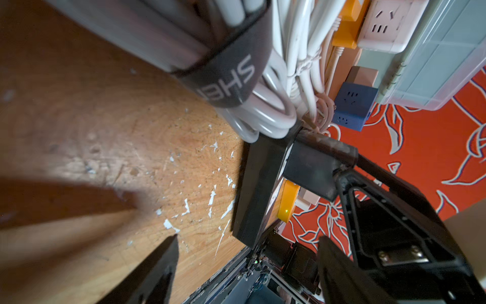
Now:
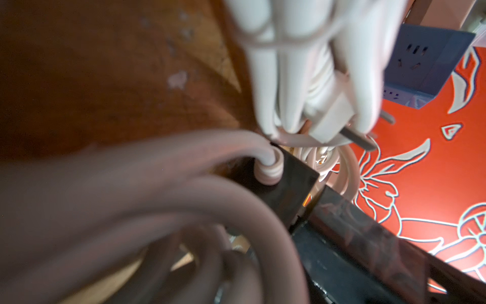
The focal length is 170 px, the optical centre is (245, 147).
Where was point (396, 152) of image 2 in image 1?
hidden
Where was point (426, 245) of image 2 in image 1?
hidden
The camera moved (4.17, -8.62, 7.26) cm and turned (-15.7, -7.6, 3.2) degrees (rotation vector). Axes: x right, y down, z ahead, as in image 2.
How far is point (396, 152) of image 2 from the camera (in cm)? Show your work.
Same point in image 1: hidden, so can't triangulate
Depth ~ 50.8 cm
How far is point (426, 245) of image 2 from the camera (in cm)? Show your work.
Same point in image 1: hidden, so can't triangulate
Depth ~ 50.1 cm
